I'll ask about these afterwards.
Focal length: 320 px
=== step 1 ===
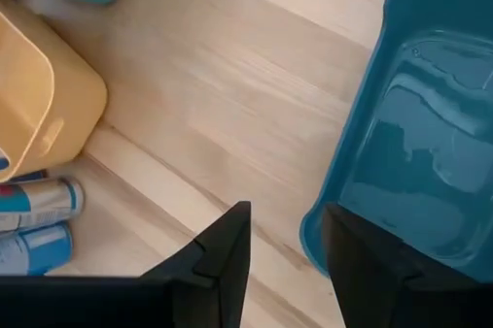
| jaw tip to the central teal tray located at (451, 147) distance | 19.6 centimeters |
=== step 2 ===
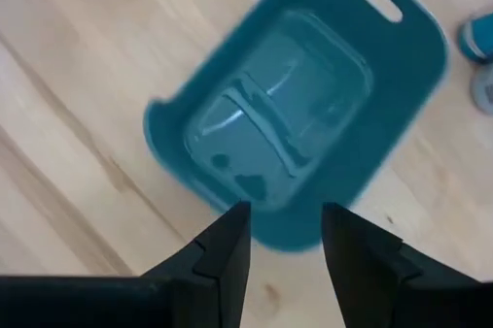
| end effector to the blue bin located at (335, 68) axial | 21.1 centimeters |
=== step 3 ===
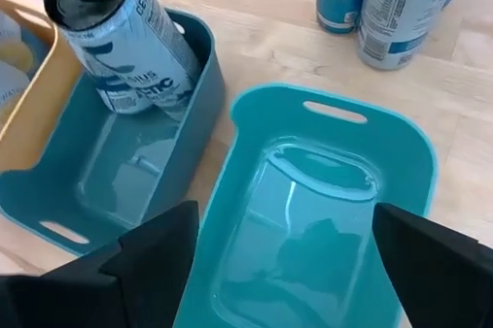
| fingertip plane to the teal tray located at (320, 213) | 14.3 centimeters |
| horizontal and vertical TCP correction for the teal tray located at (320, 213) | 4.3 centimeters to the right, then 8.6 centimeters down |
